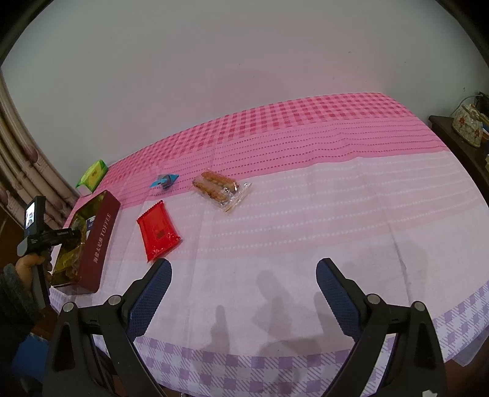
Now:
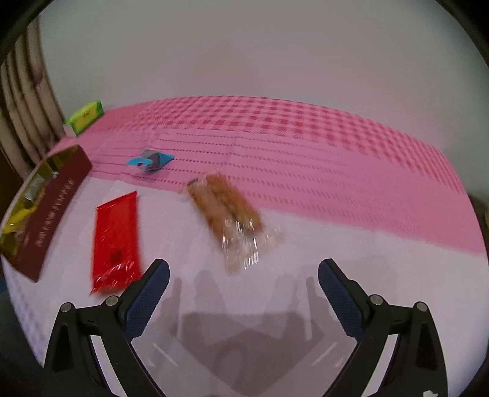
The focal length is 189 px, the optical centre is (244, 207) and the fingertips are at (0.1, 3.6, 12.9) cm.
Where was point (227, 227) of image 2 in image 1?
[220, 192]
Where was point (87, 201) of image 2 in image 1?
[125, 225]
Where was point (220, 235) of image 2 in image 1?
[217, 198]
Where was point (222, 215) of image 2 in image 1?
[215, 187]
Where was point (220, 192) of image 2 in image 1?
[211, 179]
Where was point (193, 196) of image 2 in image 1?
[197, 186]
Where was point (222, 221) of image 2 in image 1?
[216, 190]
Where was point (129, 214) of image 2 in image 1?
[161, 212]
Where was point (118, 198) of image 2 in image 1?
[151, 208]
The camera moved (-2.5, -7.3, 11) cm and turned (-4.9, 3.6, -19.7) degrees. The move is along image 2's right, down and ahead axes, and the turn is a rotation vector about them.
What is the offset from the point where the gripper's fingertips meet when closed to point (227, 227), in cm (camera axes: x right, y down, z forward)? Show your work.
In image 1: (220, 192)
Lens distortion: small
Without the rotation = (220, 192) rotated by (4.9, -3.6, 19.7) degrees = (217, 166)
Disparity in y = 166 − 227 = -61 px
Pixels from centre = 166 − 207 = -41 px
Depth = (focal length × move down − pixels from centre × move ahead) ÷ disparity = (189 × (-7.3) − (-41) × 11) ÷ (-61) = (-1379.7 − (-451)) ÷ (-61) = -928.7 ÷ (-61) = 15.2 cm
Right of the camera = (x − centre x) × depth ÷ focal length = (227 − 244) × 15.2 ÷ 189 = -1.4 cm
Down from the camera = (y − centre y) × depth ÷ focal length = (227 − 207) × 15.2 ÷ 189 = 1.6 cm
Offset = (right, down, depth) − fingertips = (-1.4, 1.6, 15.2) − (0.1, 3.6, 12.9) = (-1.5, -2.0, 2.3) cm
Between the fingers? no
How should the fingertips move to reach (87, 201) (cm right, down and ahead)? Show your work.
In image 1: (125, 225)
Lens distortion: too large to triangulate
Depth ≈ 20.1 cm
Right of the camera ≈ -22.6 cm
Down from the camera ≈ -0.9 cm
Offset = (right, down, depth) − fingertips = (-22.6, -0.9, 20.1) − (0.1, 3.6, 12.9) = (-22.7, -4.5, 7.2) cm
Between the fingers? no
